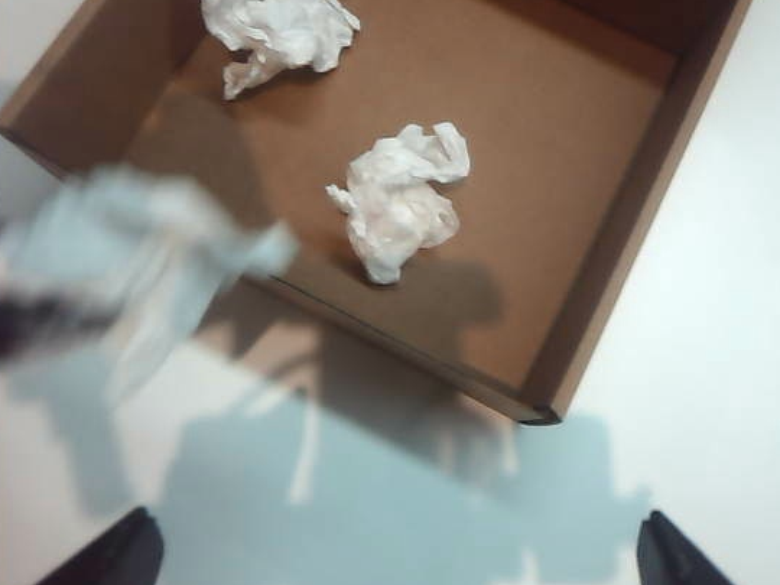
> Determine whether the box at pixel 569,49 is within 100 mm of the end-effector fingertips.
no
